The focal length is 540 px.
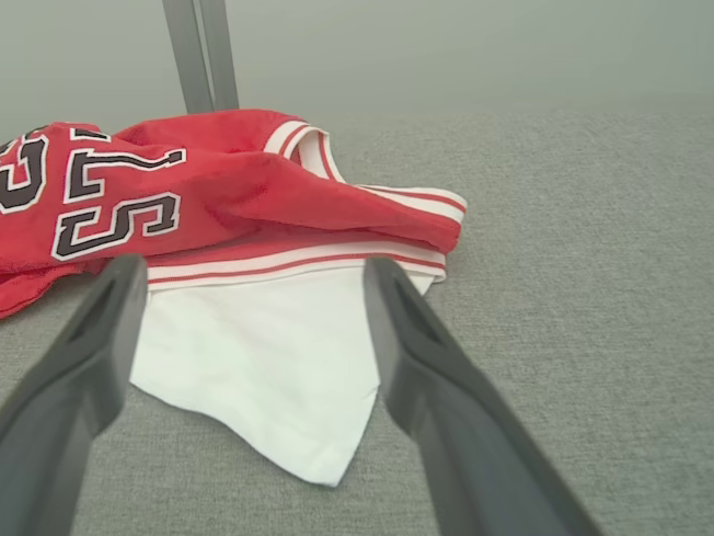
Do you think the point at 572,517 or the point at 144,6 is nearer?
the point at 572,517

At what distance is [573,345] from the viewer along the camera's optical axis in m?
0.264

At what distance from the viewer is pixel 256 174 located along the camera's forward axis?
0.871 ft

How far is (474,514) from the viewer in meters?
0.070

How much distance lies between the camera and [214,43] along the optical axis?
663 mm

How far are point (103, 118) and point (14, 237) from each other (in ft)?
1.715

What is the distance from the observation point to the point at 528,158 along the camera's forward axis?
388mm

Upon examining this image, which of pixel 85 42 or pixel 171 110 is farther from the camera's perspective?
pixel 171 110

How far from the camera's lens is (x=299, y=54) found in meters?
0.683

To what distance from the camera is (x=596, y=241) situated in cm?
31.8

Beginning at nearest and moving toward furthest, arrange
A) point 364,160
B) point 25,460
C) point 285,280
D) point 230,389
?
point 25,460
point 230,389
point 285,280
point 364,160

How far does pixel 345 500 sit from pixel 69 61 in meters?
0.685

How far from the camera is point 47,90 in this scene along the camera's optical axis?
2.201 feet

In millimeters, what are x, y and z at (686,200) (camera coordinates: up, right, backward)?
(40, 185, -352)

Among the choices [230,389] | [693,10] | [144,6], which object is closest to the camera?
[230,389]

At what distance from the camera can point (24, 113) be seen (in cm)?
68.8

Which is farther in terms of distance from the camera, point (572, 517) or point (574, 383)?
point (574, 383)

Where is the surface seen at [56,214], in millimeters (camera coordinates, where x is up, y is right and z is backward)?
(26, -151, -249)

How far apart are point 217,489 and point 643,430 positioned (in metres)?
0.163

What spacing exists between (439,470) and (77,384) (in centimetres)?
5.1

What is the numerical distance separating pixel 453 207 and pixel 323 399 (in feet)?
0.381

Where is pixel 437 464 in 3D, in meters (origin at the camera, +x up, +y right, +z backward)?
(-0.026, 0.010, -0.079)

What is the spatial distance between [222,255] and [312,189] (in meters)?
0.062
